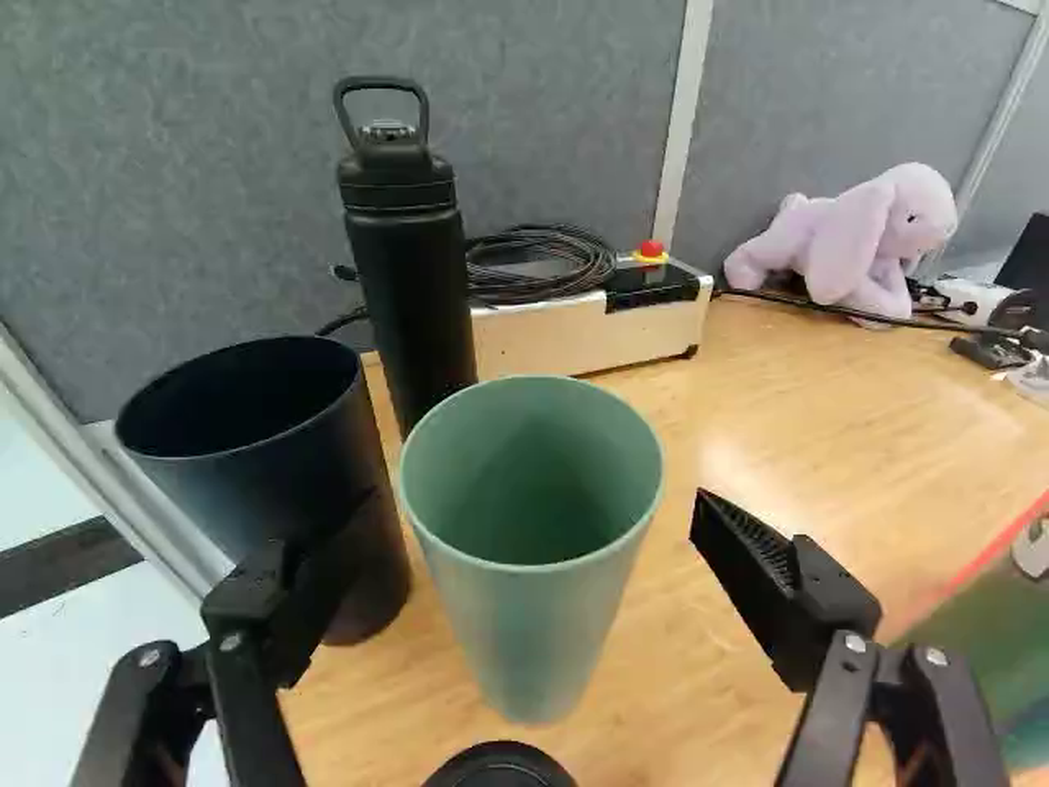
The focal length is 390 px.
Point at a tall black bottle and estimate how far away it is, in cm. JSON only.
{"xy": [399, 189], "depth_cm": 22.3}
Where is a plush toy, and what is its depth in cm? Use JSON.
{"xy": [854, 245], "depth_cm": 51.3}
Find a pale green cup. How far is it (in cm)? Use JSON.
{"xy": [533, 474], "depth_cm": 19.7}
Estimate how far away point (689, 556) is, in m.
0.286
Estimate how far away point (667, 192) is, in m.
0.607
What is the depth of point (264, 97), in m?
0.387
